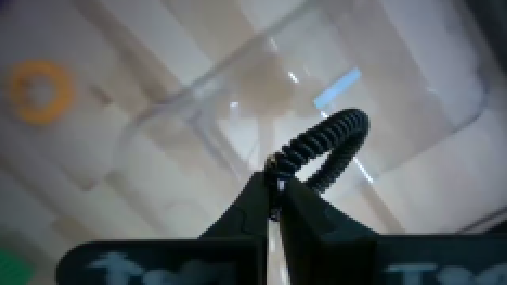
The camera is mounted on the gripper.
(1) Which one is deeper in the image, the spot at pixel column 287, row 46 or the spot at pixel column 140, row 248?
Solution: The spot at pixel column 287, row 46.
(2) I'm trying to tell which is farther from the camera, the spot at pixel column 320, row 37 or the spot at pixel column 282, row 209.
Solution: The spot at pixel column 320, row 37.
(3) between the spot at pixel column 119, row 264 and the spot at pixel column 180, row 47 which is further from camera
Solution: The spot at pixel column 180, row 47.
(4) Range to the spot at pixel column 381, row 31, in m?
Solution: Approx. 0.205 meters.
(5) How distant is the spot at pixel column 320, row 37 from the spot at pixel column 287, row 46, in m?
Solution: Approx. 0.028 meters.
